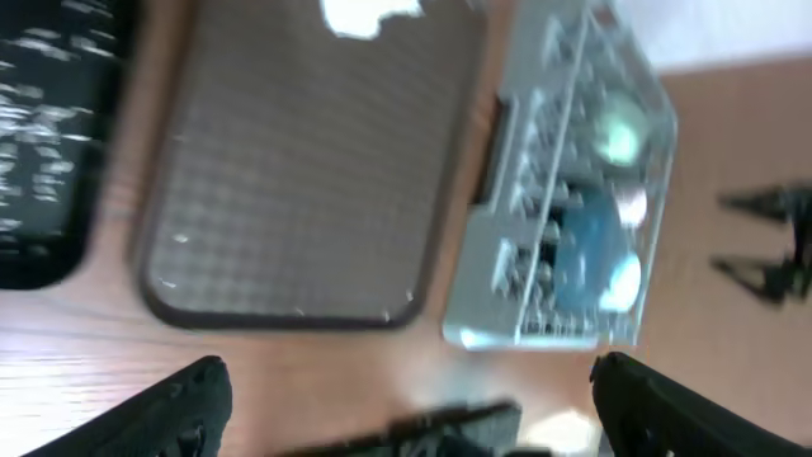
For alignment with the black tray @ (66, 38), is a rightward move of the end effector required? True or false? False
Tell me how much farther the gripper must advance to line up with the black tray @ (66, 38). 0.188 m
up or down in the picture so the gripper points at the black tray @ (66, 38) Up
